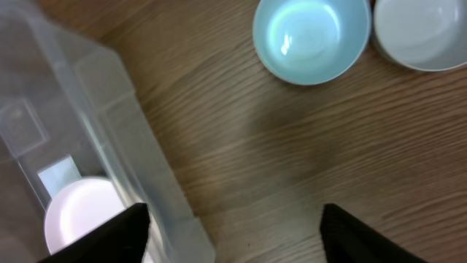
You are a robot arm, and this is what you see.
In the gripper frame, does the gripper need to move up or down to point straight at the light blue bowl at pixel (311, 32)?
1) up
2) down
1)

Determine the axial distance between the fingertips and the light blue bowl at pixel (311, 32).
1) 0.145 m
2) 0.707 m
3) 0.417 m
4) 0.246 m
4)

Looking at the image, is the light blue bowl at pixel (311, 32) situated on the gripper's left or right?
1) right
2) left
1)

